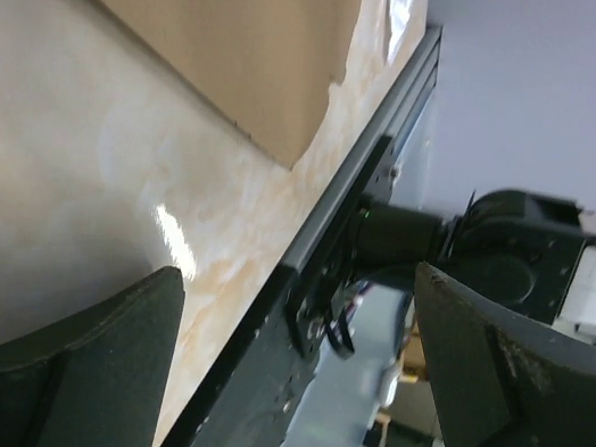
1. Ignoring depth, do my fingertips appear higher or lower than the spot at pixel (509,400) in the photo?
Higher.
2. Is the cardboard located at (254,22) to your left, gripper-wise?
Yes.
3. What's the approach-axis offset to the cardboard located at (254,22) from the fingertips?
3.4 inches.
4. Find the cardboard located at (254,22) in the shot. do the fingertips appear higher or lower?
Lower.
